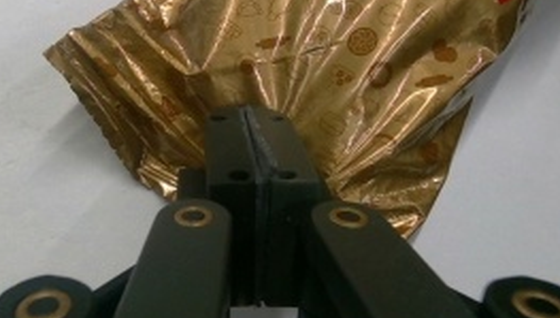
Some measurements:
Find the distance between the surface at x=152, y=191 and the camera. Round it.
10 centimeters or so.
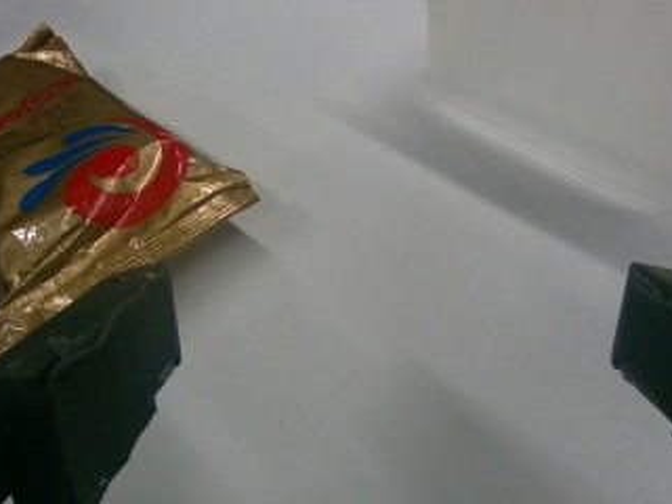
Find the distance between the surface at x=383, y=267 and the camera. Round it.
17 centimeters or so.
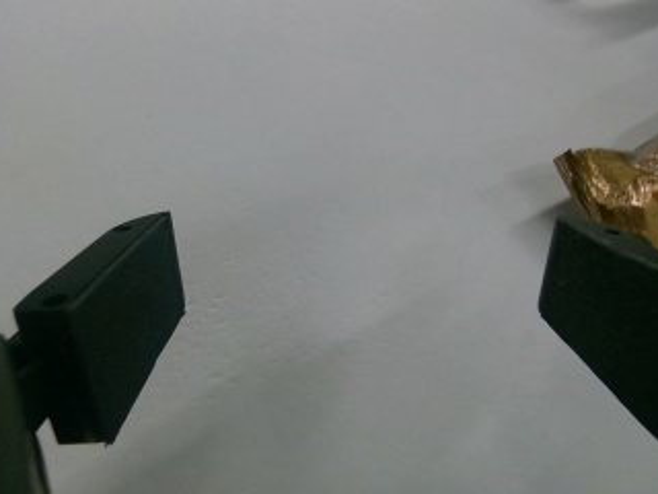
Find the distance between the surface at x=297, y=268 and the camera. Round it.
16 centimeters or so.
